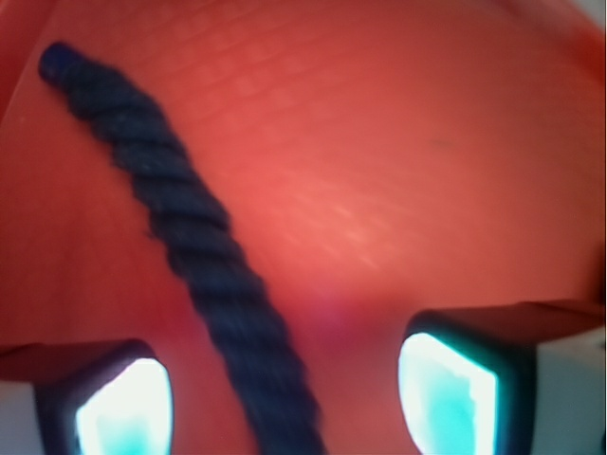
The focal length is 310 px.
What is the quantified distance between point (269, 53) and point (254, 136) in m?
0.03

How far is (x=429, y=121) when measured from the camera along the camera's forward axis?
97 millimetres

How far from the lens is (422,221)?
0.10 m

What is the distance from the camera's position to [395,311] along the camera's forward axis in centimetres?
9.6

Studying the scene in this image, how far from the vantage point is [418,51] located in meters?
0.10

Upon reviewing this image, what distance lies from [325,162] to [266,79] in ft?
0.10

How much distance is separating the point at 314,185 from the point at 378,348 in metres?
0.05

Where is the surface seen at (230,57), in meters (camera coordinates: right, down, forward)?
(-0.018, -0.054, 0.094)

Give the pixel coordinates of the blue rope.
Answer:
(204,256)

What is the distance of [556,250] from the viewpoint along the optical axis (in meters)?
0.10

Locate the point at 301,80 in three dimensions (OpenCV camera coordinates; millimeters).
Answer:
(4, -47, 95)

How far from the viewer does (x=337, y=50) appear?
0.10m

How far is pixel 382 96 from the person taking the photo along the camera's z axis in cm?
9.6

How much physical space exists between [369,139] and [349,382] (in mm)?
75

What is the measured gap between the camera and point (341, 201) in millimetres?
95
